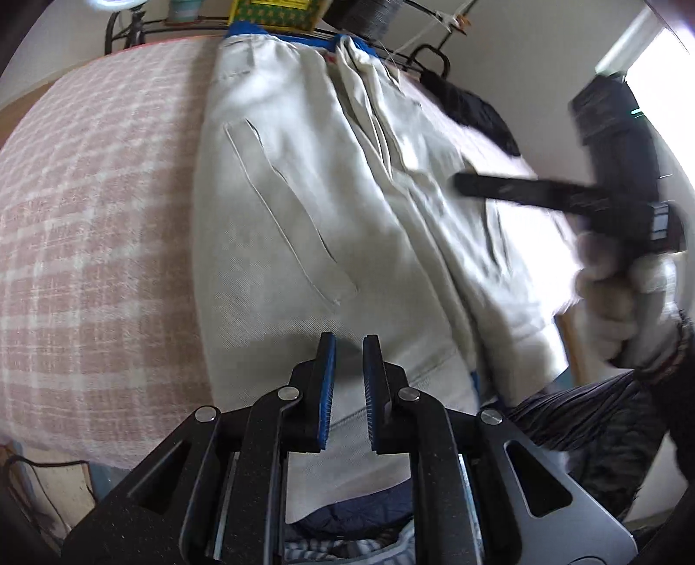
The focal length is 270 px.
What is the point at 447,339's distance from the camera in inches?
6.01

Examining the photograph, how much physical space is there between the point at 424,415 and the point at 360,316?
0.258 feet

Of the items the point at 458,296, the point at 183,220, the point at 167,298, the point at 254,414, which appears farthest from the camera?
the point at 458,296

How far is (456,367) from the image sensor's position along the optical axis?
0.482ft

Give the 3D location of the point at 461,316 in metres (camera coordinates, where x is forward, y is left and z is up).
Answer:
(0.170, -0.078, -0.024)

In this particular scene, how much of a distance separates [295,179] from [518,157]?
2.122ft

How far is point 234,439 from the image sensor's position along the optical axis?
0.065m

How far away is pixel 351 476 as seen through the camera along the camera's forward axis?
0.357 feet

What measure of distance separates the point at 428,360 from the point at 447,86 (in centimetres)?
59.0

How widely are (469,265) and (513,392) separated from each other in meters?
0.109

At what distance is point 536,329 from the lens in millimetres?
186

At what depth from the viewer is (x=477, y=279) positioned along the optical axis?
19.2 cm

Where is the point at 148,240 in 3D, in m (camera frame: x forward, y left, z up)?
(0.138, 0.130, 0.026)

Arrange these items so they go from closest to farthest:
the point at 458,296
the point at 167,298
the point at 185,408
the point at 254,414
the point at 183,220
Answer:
the point at 254,414
the point at 185,408
the point at 167,298
the point at 183,220
the point at 458,296

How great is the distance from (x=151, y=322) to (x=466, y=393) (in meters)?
0.190

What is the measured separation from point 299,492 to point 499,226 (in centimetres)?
29.4

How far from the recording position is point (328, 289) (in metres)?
0.143

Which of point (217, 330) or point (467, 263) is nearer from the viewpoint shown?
point (217, 330)

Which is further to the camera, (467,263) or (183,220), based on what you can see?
(467,263)

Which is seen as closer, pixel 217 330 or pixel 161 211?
pixel 217 330

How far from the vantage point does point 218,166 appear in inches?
5.97

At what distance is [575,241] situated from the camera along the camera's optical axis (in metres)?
0.504

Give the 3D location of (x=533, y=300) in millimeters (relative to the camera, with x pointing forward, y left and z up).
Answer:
(218, -183, -20)
